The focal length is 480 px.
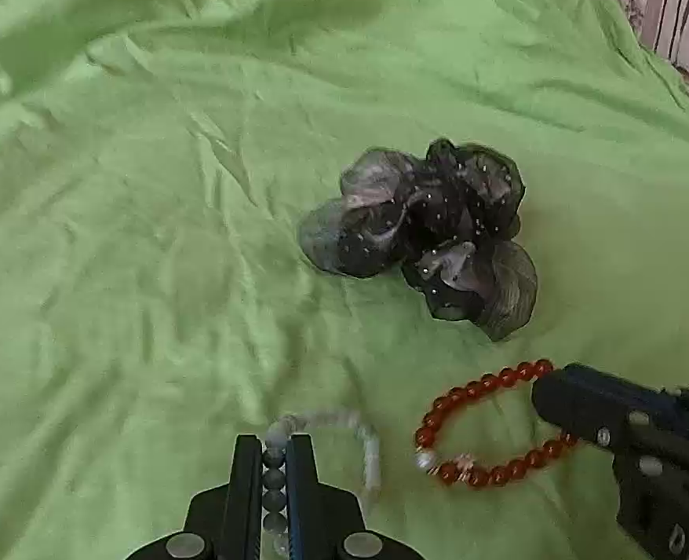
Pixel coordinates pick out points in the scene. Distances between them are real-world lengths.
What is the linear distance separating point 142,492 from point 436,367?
0.121 m

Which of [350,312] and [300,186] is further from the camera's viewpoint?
[300,186]

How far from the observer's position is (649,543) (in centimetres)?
8.7

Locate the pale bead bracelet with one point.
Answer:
(370, 452)

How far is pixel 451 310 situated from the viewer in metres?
0.186

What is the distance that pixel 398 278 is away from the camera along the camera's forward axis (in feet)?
0.714

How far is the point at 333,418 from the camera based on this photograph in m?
0.168

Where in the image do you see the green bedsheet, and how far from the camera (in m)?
(44, 154), 0.252 m

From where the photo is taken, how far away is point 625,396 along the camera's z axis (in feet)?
0.441

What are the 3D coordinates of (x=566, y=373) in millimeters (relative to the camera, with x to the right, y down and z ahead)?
(81, 31, 159)

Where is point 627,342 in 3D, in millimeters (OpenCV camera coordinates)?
(139, 26, 205)

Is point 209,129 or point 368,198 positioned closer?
point 368,198

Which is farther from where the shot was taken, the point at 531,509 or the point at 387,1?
the point at 387,1

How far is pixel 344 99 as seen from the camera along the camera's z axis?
332 millimetres

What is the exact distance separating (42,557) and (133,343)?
89 mm

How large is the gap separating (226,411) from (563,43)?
389 millimetres

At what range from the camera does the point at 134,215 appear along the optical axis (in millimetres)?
223

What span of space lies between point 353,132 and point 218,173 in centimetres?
9.6

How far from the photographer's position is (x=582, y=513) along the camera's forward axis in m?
0.149
